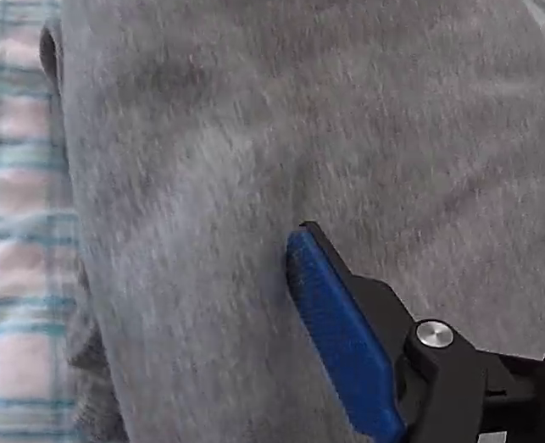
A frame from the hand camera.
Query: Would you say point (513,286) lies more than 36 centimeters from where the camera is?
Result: no
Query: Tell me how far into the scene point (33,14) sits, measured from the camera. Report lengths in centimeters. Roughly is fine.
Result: 20 centimeters
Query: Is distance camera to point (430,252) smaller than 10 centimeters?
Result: no
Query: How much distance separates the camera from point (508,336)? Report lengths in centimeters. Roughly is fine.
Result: 16 centimeters
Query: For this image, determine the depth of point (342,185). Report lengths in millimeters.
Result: 159 millimeters
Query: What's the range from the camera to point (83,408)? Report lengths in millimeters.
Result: 139 millimeters
